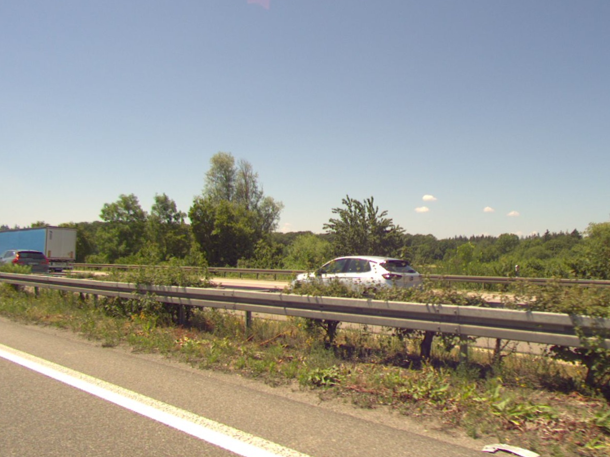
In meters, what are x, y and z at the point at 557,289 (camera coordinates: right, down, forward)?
(2.54, 0.60, 4.92)

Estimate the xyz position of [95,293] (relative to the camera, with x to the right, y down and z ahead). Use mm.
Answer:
(-4479, 1360, 11794)

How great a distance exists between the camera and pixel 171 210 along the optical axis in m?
54.5

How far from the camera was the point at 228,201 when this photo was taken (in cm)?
5434

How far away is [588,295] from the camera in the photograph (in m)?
4.92

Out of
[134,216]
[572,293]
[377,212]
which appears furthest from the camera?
[134,216]

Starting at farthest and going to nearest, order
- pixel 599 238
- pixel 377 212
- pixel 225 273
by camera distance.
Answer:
pixel 377 212 → pixel 225 273 → pixel 599 238

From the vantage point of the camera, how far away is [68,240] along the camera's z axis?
1878 inches

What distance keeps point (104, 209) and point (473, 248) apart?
5346cm

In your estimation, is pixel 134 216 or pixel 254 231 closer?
pixel 254 231

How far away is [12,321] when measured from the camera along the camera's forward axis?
39.8ft

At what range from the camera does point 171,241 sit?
52.8m

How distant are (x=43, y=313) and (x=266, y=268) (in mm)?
32207

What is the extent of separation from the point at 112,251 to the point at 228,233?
2499cm

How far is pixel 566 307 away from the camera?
4.69 meters

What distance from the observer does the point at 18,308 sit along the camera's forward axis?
14189mm

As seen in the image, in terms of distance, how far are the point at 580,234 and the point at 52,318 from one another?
24.5 metres

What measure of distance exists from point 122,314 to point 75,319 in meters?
1.57

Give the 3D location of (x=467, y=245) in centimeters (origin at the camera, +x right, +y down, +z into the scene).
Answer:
(1020, 104, 3154)

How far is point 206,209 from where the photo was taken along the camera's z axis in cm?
4844

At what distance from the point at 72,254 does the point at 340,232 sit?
76.9 feet

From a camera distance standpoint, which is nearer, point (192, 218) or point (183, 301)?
point (183, 301)

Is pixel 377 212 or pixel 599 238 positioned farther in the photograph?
pixel 377 212
